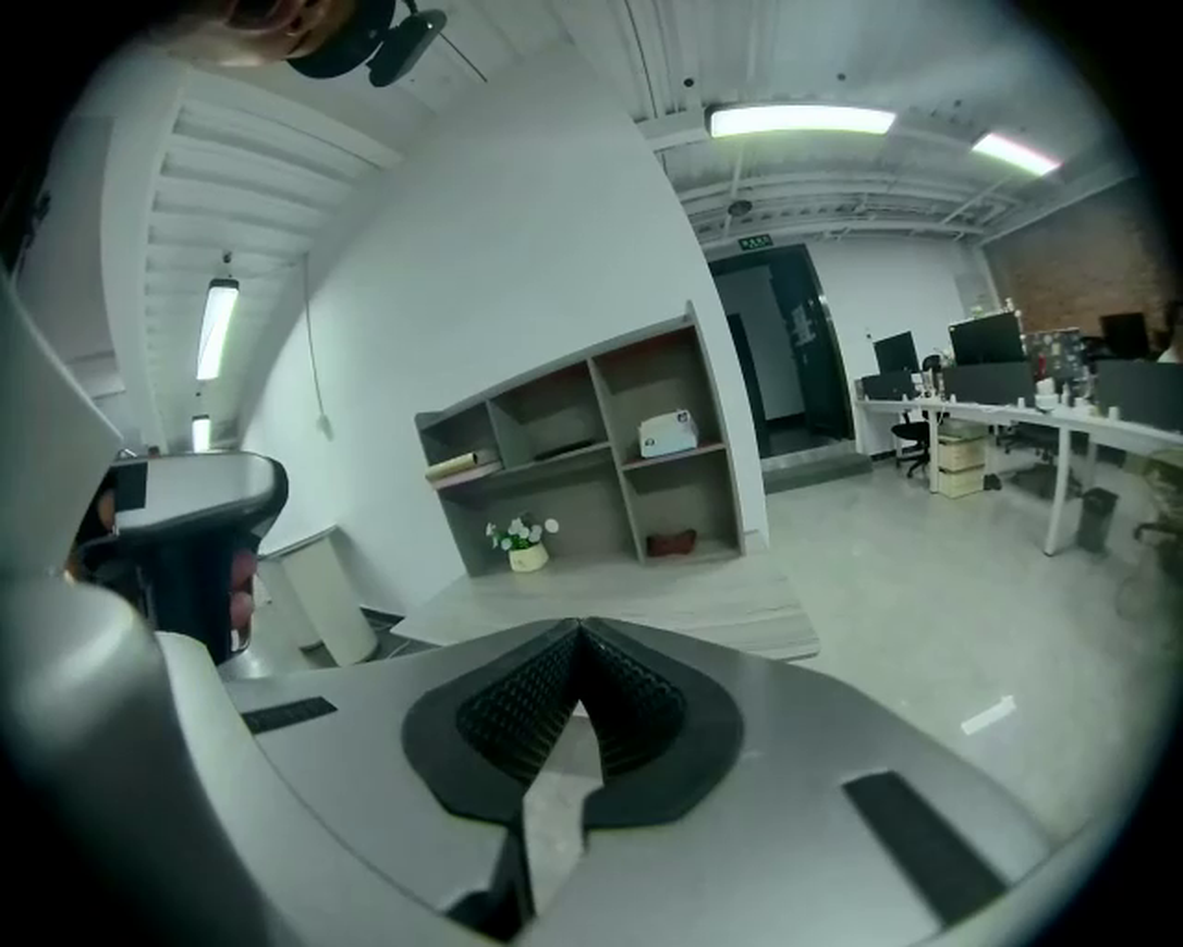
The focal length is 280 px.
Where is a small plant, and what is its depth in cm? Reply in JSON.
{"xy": [524, 533], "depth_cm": 81.2}
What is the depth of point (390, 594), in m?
1.31
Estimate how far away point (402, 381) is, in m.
0.94
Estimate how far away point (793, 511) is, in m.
2.11
